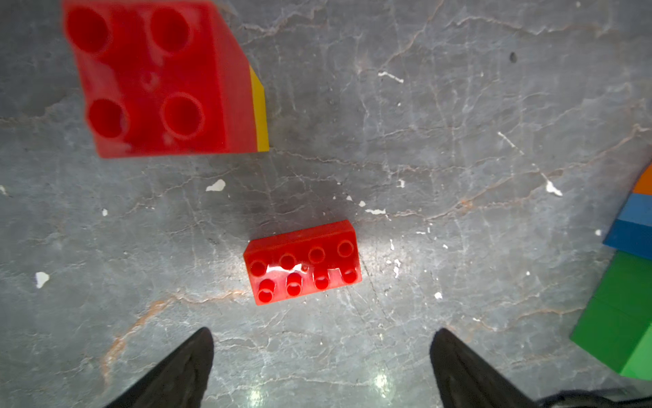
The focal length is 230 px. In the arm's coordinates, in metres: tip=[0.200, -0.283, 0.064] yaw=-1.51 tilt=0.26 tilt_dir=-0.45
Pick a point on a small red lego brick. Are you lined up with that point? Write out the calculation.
Small red lego brick: pixel (303, 261)
Where the gripper would land: (315, 285)
Offset right in the picture ~ -0.006 m
Offset up in the picture ~ 0.012 m
Picture right, in the arm's axes = (cos(yaw), sin(yaw)) = (cos(-1.51), sin(-1.51)) = (0.061, -0.998)
Picture up, in the arm's axes = (-sin(yaw), cos(yaw)) = (0.998, 0.061)
Move = offset right * picture right + offset up * picture up = -0.006 * (0.061, -0.998) + 0.012 * (0.998, 0.061) = (0.012, 0.007) m
Goal = tip + move = (0.200, -0.283) + (0.012, 0.007) = (0.212, -0.276) m
Length of the move = sqrt(0.012**2 + 0.007**2) = 0.014 m
Lined up (within 0.02 m)? 0.014 < 0.02, so yes
